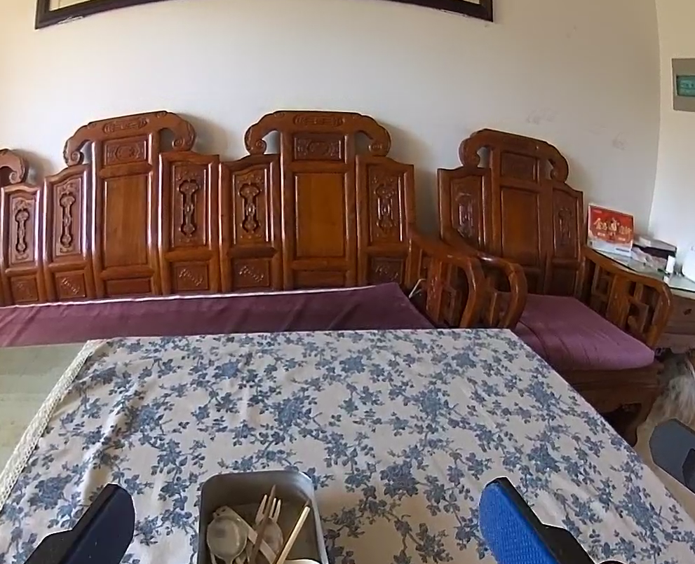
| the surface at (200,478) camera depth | 1.6 feet |
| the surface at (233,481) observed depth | 1.4 feet |
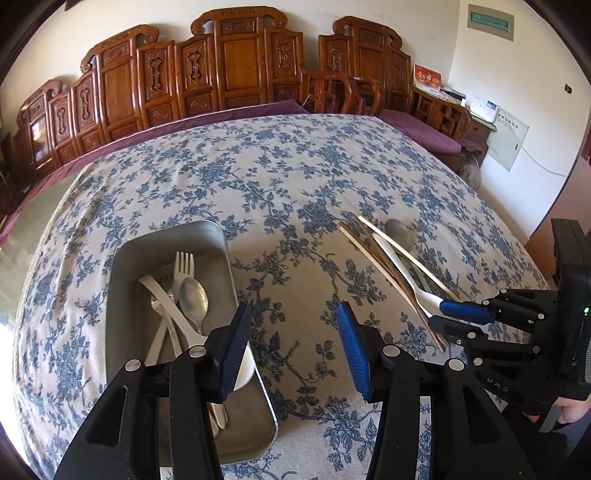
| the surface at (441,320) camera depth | 0.5 feet |
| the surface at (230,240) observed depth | 0.9 feet |
